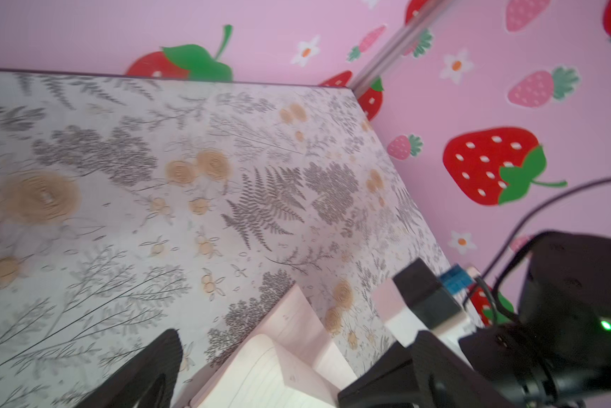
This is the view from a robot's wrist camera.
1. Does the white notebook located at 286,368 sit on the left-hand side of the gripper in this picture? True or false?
True
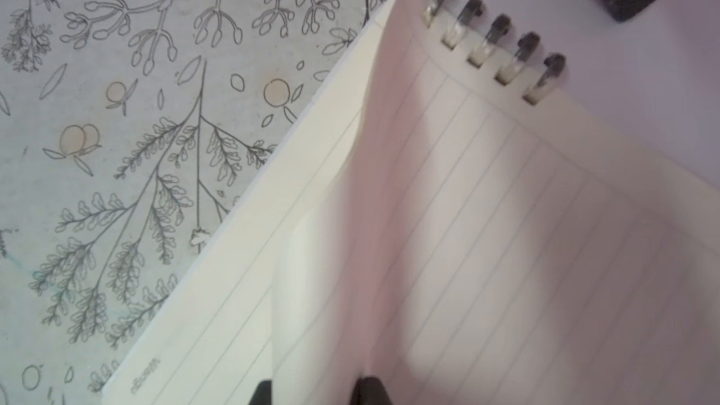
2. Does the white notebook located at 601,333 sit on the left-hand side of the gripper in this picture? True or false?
False
